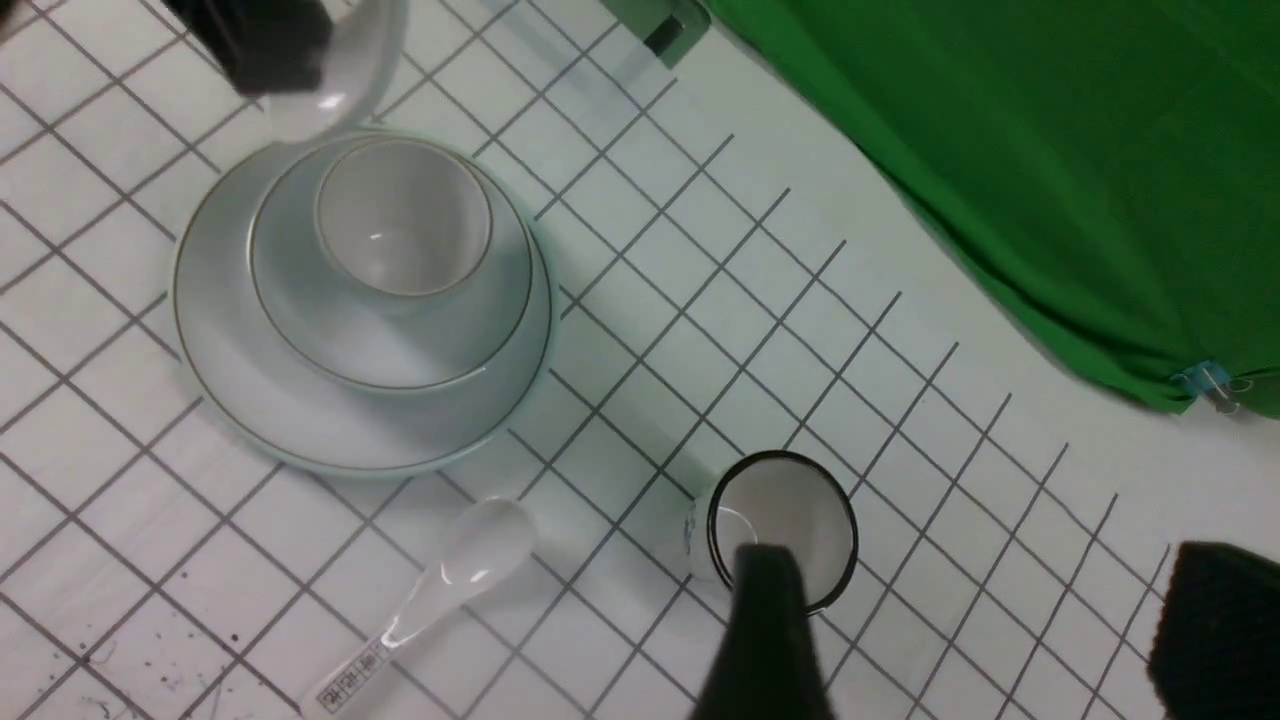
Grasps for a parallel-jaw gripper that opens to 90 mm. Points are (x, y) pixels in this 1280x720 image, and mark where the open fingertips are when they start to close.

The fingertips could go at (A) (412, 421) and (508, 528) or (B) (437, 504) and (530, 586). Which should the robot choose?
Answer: B

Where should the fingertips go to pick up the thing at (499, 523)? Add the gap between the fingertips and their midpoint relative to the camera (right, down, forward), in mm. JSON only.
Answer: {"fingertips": [[433, 510], [511, 601]], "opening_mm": 58, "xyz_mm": [-90, 87, 440]}

